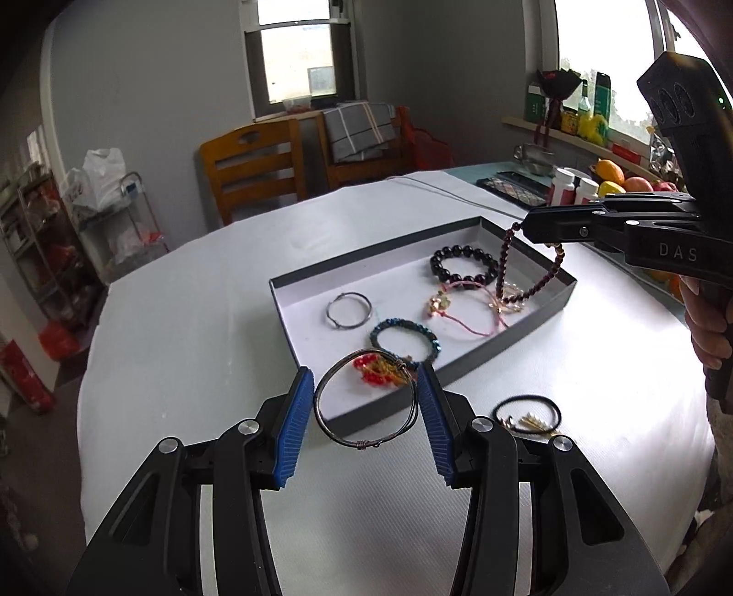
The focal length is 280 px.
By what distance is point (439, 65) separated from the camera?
0.933m

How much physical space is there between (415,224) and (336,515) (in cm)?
39.7

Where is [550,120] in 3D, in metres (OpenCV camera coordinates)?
(0.657, -0.654, 0.689)

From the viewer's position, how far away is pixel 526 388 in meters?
0.210

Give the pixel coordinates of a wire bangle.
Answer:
(364,397)

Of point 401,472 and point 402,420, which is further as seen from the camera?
point 402,420

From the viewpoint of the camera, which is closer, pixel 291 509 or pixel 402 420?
pixel 291 509

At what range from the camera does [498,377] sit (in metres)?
0.222

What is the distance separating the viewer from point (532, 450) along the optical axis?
6.8cm

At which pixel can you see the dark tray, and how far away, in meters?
(536, 316), 0.231 meters

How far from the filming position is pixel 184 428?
19.7cm

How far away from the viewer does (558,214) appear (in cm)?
12.5

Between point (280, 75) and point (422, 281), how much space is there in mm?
1253

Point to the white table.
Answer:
(183, 321)

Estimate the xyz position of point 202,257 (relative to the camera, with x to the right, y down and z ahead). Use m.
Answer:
(-0.273, -0.076, 0.409)

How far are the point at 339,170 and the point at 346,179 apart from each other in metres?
0.051

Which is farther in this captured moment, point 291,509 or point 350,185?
point 350,185

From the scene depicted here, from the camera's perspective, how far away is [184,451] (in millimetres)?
63

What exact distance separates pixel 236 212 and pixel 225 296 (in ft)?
3.073

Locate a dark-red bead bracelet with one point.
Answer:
(527, 284)

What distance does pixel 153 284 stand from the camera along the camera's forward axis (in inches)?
14.45
